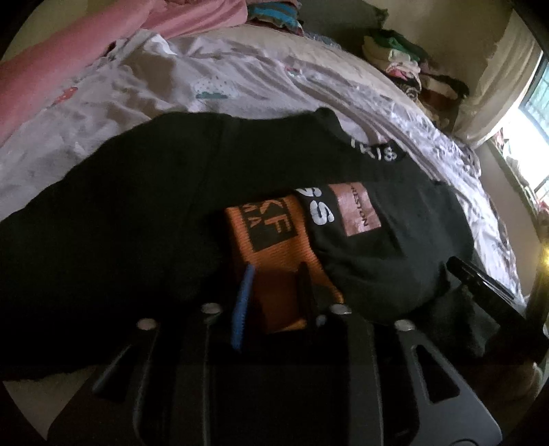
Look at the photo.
So which is further, pixel <266, 310> or pixel <323, 255>? Tell me briefly.

Pixel <323, 255>, I'd say.

If I'm looking through this camera, how far away is pixel <266, 304> (m)? Tell me briefly.

About 0.10 metres from the camera.

How much distance lies between the orange cuff @ <274, 247> and pixel <282, 55>, point to point (m)? Tell me briefly.

Roughly 0.51 metres in a straight line.

For pixel <358, 138> and the orange cuff @ <274, 247>, which is farther from the camera? Tell me briefly.

Farther: pixel <358, 138>

the depth at pixel <454, 241> (m)? Answer in a sentence.

That's 0.21 metres.

